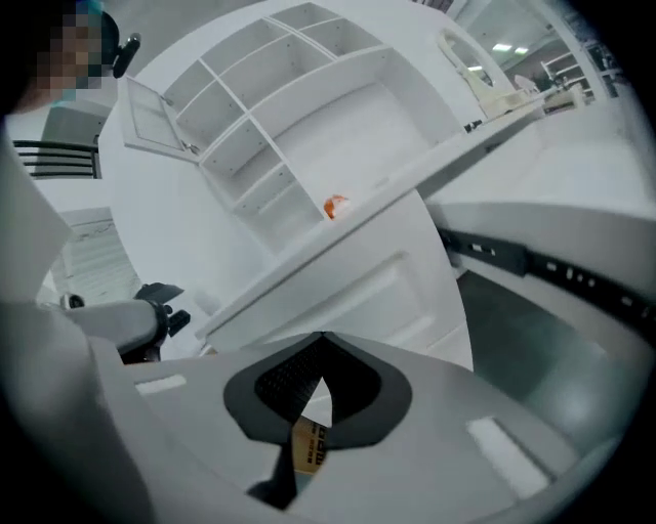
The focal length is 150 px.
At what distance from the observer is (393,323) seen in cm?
18.9

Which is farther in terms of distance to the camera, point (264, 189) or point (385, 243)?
point (264, 189)

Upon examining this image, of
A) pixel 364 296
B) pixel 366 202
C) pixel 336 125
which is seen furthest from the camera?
pixel 336 125

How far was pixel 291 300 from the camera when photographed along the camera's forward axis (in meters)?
0.186

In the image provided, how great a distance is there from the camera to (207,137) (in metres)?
0.552

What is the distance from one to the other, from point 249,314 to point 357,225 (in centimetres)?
18.1

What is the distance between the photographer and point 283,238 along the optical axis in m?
0.718

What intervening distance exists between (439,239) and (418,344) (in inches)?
6.11

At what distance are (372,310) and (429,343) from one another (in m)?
0.119

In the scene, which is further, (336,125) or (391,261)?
(336,125)

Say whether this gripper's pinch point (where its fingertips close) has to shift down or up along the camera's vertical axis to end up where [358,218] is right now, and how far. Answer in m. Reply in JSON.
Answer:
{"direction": "up", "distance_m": 0.096}

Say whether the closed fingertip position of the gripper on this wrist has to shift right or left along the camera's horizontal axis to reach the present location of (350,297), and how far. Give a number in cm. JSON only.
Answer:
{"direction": "right", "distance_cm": 3.1}

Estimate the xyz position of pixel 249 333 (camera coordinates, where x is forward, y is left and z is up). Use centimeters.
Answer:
(19.9, 11.8, -10.8)

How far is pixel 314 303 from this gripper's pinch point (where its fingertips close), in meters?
0.082

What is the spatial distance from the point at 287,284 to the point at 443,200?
0.679 ft

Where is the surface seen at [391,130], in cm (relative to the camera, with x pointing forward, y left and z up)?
(58.4, -29.0, 61.6)

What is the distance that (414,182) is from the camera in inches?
5.79

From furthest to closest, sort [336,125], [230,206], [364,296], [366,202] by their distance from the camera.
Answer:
[336,125], [230,206], [364,296], [366,202]

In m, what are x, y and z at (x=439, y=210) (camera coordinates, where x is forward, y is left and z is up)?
(0.153, -0.126, 0.057)

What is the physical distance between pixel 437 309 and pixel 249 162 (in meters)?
0.874

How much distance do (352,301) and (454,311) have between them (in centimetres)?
15.4

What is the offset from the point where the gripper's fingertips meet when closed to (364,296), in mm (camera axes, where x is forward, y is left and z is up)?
(77, -49, 8)

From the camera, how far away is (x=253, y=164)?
2.055 ft

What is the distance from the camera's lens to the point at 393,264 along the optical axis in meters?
0.173

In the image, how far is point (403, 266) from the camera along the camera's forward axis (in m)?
0.171

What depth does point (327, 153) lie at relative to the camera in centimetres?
62.2

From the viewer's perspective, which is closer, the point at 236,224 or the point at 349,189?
the point at 236,224
